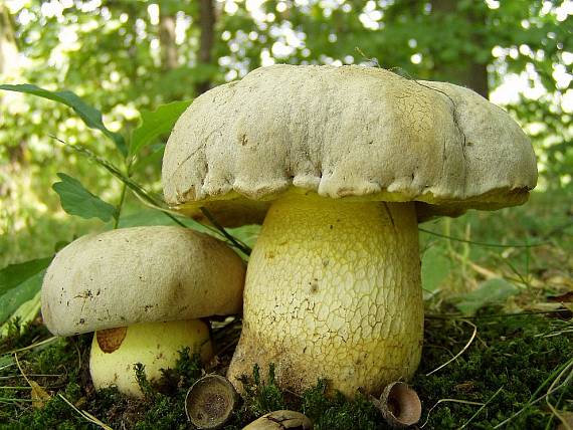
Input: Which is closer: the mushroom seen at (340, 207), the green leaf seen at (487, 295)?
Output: mushroom
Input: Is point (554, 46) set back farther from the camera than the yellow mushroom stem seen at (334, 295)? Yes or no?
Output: Yes.
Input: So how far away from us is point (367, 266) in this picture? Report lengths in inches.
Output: 10.2
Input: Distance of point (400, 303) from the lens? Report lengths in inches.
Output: 10.4
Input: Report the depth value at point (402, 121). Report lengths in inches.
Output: 8.9
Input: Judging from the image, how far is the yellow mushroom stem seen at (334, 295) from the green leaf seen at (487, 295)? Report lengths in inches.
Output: 5.3
